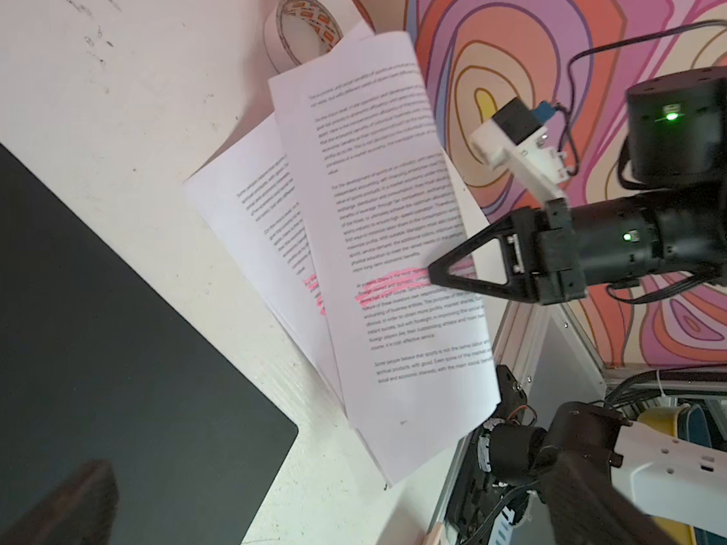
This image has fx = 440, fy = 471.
Of the surface at 387,506 and the surface at 227,338, the lower depth value goes to the surface at 227,338.
The photo places the surface at 707,183 at a depth of 313 mm.
Seen from the camera, the surface at 675,488 lies at a depth of 423 mm.
Of the surface at 148,302 and the surface at 407,318, the camera is farther from the surface at 407,318.
